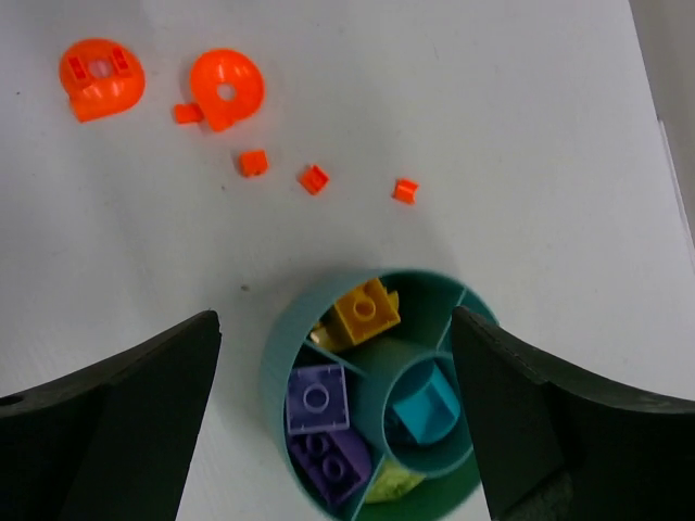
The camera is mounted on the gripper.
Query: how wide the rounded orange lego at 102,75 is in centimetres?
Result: Best guess: 4.6cm.
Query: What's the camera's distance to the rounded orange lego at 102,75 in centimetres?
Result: 25.7cm, roughly.
